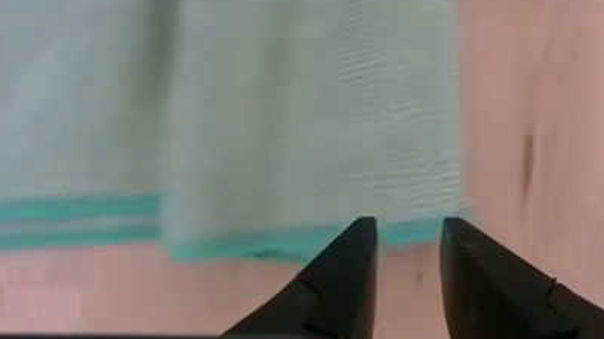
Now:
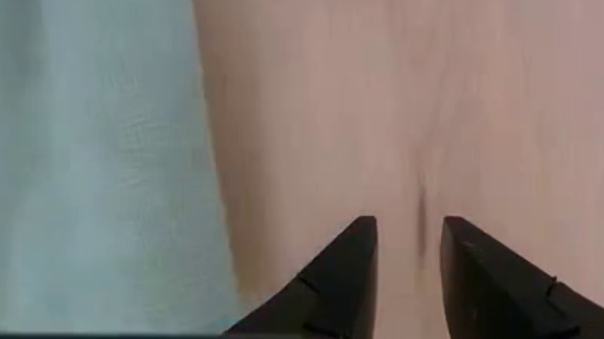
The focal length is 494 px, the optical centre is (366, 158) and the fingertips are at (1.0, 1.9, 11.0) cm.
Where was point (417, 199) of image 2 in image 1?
[526, 136]
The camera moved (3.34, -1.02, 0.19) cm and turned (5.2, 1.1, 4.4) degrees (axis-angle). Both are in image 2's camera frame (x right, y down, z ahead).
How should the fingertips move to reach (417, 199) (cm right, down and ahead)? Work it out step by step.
In image 1: (526, 136)
Lens distortion: small
Without the rotation = (526, 136) rotated by (-5.2, -1.1, -4.4) degrees = (515, 169)
Shift in x = 515 - 417 = 98 px
Pixels from centre = 515 - 366 = 149 px
Depth = (focal length × move right - pixels from centre × move ahead) / shift = (494 × 3.34 - 149 × 0.19) / 98 = (1649.96 - 28.31) / 98 = 1621.65 / 98 = 16.5 cm
Right of the camera = (x - centre x) × depth / focal length = (417 - 366) × 16.5 / 494 = 1.7 cm
Down from the camera = (y - centre y) × depth / focal length = (199 - 158) × 16.5 / 494 = 1.4 cm
Offset = (right, down, depth) - fingertips = (1.7, 1.4, 16.5) - (1.0, 1.9, 11.0) = (0.7, -0.5, 5.5) cm
Between the fingers? no
